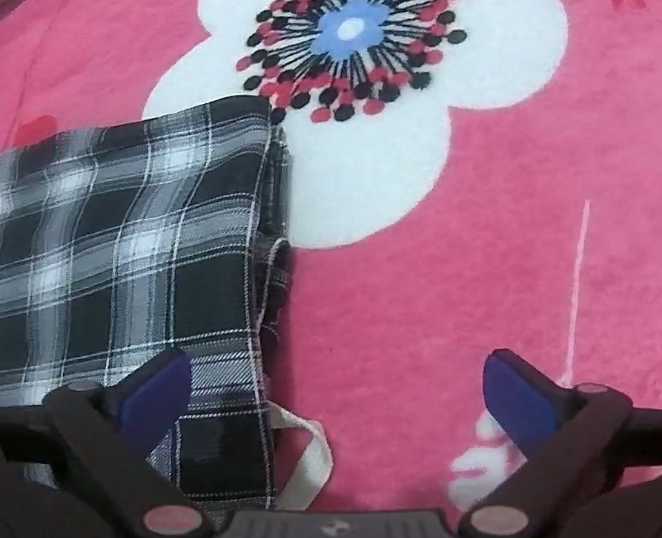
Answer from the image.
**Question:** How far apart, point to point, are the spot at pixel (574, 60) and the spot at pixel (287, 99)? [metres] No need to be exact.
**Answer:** About 0.13 m apart.

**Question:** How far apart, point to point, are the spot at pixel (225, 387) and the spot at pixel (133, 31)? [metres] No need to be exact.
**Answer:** About 0.26 m apart.

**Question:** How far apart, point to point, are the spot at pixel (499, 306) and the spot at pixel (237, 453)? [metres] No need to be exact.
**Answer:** About 0.10 m apart.

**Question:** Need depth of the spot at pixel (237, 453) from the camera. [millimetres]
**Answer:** That's 168 mm.

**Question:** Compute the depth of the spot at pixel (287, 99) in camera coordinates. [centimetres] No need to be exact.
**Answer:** That's 25 cm.

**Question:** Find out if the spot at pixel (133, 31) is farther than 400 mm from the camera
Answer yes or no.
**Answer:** No

